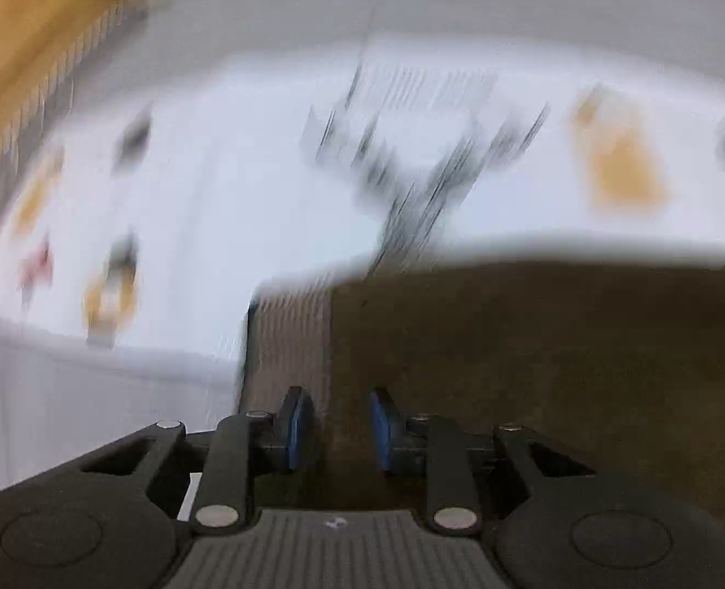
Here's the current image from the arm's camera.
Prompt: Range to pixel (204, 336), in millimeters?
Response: 230 mm

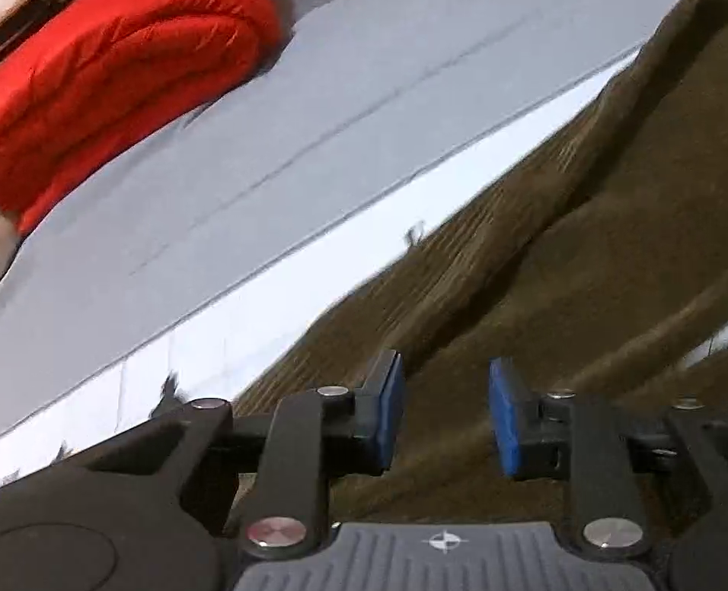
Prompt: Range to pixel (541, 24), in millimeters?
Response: 452 mm

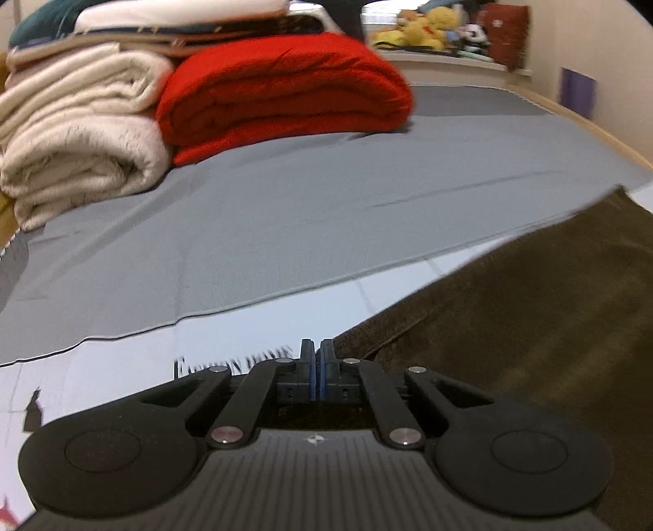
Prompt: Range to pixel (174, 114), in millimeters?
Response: 505 mm

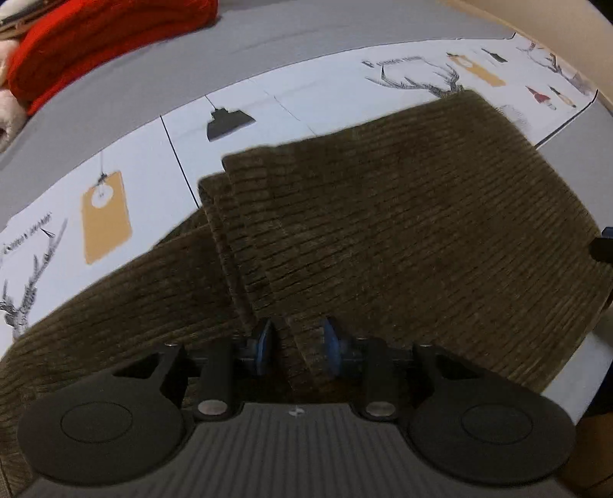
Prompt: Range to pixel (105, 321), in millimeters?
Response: 148 mm

